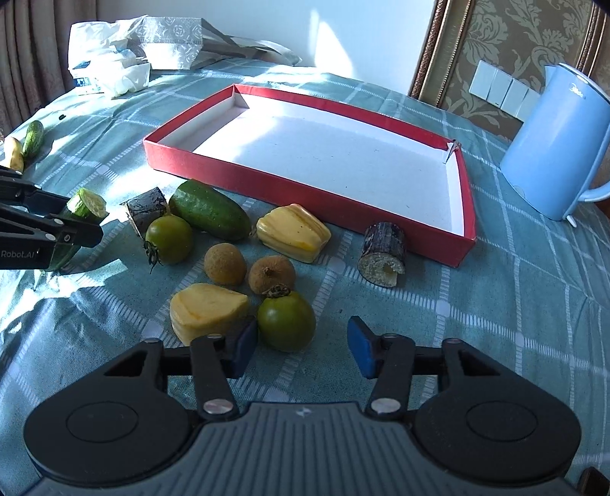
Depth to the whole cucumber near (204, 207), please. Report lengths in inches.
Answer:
Approximately 7.7 in.
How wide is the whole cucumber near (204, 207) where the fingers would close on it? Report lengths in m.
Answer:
Looks like 0.031 m.
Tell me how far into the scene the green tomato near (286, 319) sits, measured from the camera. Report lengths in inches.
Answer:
Depth: 5.9 in.
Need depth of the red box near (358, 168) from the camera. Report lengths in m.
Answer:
I'd estimate 0.292 m.
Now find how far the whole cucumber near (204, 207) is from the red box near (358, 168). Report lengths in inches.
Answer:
It's about 6.8 in.
